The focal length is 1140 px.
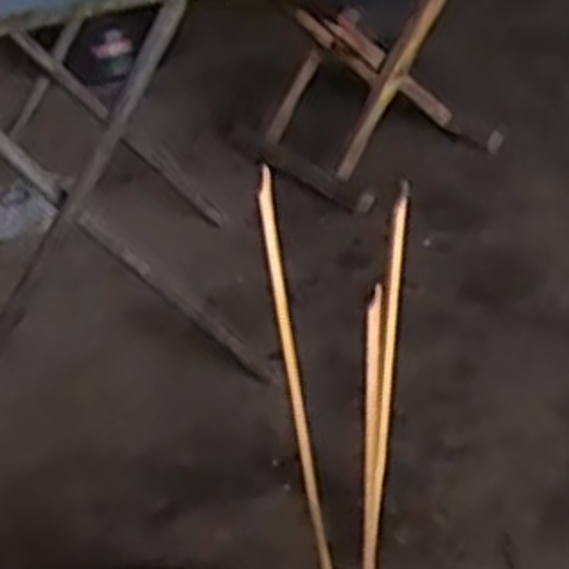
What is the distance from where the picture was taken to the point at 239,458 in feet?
3.635

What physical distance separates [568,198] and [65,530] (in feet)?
2.413

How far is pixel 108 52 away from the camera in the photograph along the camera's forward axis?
1.902 m

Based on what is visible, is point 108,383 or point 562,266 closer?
point 108,383

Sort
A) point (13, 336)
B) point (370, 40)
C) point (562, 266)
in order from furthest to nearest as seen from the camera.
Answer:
point (370, 40) > point (562, 266) > point (13, 336)

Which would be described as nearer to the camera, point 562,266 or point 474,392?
point 474,392

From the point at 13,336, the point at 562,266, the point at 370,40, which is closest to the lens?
the point at 13,336

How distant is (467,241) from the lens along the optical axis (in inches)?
53.47

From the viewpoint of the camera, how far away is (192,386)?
3.886 feet

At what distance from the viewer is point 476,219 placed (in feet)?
4.564

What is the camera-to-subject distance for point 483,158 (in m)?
1.526

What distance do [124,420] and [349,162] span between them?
50.7 centimetres

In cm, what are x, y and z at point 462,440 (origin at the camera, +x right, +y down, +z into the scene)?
(17.0, 14.9, 108.9)

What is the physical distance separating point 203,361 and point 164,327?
58 mm

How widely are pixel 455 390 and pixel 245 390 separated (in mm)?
226

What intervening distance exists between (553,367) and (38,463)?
51.8 cm

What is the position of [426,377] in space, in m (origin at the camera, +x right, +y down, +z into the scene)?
(0.141, 0.093, 1.133)

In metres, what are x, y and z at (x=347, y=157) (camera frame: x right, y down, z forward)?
(0.082, -0.167, 1.492)

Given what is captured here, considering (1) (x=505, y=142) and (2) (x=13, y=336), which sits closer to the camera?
(2) (x=13, y=336)

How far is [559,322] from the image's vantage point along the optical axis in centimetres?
123.2

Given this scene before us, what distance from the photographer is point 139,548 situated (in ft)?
3.552

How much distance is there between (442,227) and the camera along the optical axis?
137.9 cm

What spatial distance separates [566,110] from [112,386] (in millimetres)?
838
